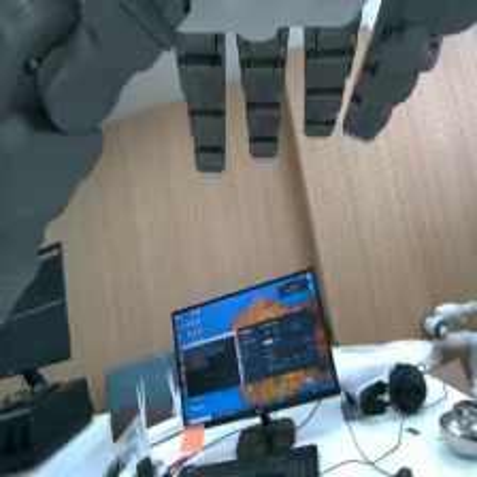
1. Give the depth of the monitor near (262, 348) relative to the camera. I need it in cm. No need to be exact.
102 centimetres.
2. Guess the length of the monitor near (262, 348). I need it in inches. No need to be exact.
21 inches.
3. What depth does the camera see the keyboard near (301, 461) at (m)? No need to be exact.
0.82 metres.
